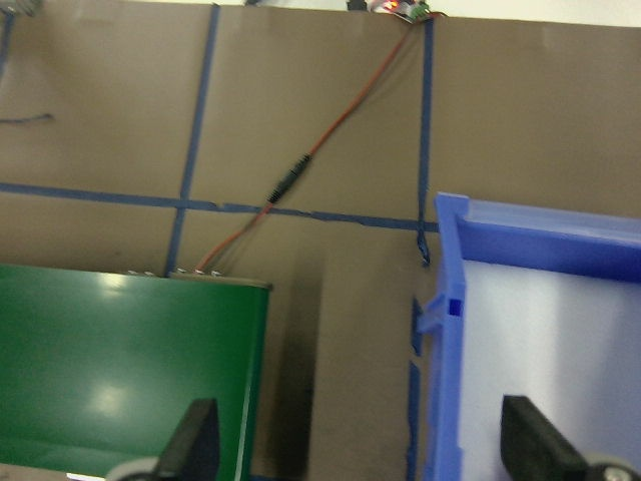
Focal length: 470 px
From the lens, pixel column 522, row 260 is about 15.5 inches away.
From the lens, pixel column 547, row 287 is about 15.5 inches away.
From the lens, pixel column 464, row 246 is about 15.4 inches away.
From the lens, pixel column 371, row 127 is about 18.8 inches away.
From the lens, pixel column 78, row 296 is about 15.0 inches away.
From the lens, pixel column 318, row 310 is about 17.0 inches away.
